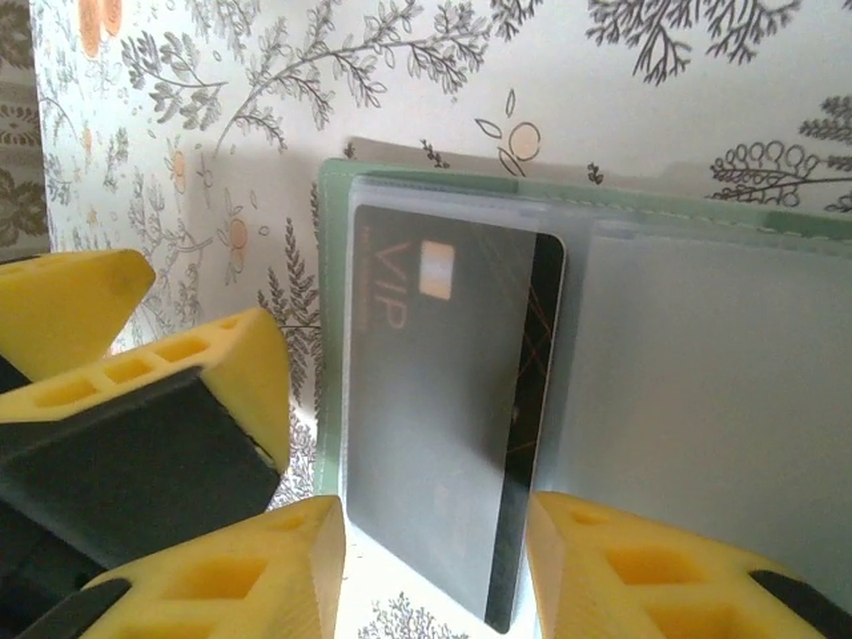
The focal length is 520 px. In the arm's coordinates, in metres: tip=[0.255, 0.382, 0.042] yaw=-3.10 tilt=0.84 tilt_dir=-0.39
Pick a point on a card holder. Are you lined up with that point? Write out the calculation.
Card holder: at (694, 409)
Where the gripper would land if lowered straight down: (496, 487)
Gap right in the picture ≈ 0.035 m
Gap up in the picture ≈ 0.023 m
Picture right, in the arm's axes = (cos(yaw), sin(yaw)) = (cos(-3.10), sin(-3.10)) = (-0.999, -0.042)
Picture up, in the arm's axes = (-sin(yaw), cos(yaw)) = (0.042, -0.999)
Move = gap right × picture right + gap up × picture up = 0.035 × (-0.999, -0.042) + 0.023 × (0.042, -0.999) = (-0.034, -0.024) m
Goal = tip + move = (0.255, 0.382) + (-0.034, -0.024) = (0.221, 0.358) m
Length of the move = √((-0.034)² + (-0.024)²) = 0.042 m
Lined up (within 0.02 m)? 0.042 ≥ 0.02, so no
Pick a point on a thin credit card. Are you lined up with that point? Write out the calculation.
Thin credit card: at (454, 298)
Where the gripper would land if lowered straight down: (496, 487)
Gap right in the picture ≈ -0.008 m
Gap up in the picture ≈ 0.038 m
Picture right, in the arm's axes = (cos(yaw), sin(yaw)) = (cos(-3.10), sin(-3.10)) = (-0.999, -0.042)
Picture up, in the arm's axes = (-sin(yaw), cos(yaw)) = (0.042, -0.999)
Move = gap right × picture right + gap up × picture up = -0.008 × (-0.999, -0.042) + 0.038 × (0.042, -0.999) = (0.010, -0.038) m
Goal = tip + move = (0.255, 0.382) + (0.010, -0.038) = (0.265, 0.344) m
Length of the move = √(0.010² + (-0.038)²) = 0.039 m
Lined up (within 0.02 m)? 0.039 ≥ 0.02, so no
